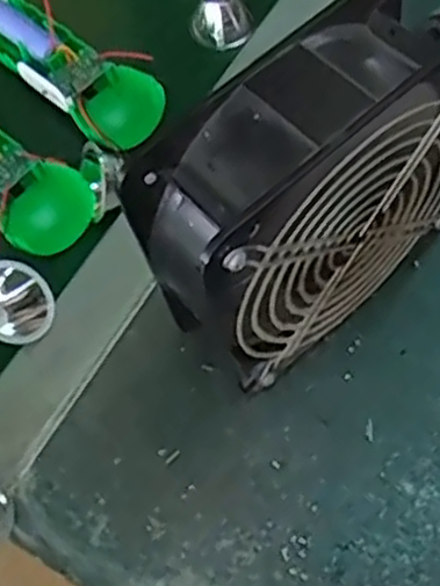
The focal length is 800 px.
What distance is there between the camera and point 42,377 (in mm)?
413

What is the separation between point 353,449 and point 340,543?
0.042 metres

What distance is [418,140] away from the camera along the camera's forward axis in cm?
30.7

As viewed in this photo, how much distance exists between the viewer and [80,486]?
0.385 m

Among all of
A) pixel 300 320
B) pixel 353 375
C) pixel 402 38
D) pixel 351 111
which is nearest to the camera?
pixel 351 111

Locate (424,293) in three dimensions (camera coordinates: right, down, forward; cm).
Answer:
(10.4, 0.0, 40.3)

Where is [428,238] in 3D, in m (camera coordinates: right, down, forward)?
(0.108, -0.028, 0.408)

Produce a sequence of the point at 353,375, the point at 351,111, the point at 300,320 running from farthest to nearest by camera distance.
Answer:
the point at 353,375, the point at 300,320, the point at 351,111

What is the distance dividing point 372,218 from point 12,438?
0.670 feet

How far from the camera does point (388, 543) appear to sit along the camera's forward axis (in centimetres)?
35.5

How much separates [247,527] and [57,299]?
155 mm

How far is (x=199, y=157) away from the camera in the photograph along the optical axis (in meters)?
0.292

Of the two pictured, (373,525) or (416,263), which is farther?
(416,263)

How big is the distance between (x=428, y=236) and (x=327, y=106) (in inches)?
6.08

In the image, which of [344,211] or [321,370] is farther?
[321,370]

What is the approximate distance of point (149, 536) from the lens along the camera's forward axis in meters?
0.372

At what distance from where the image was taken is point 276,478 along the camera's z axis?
1.230 ft

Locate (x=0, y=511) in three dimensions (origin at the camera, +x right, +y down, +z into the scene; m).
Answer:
(-0.100, 0.100, 0.379)

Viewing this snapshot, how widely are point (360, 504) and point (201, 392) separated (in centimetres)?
9.2

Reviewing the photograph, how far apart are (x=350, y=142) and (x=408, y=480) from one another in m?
0.168

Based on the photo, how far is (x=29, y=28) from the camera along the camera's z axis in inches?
18.46

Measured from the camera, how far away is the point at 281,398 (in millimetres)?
389

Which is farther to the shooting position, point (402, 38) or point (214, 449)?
point (214, 449)
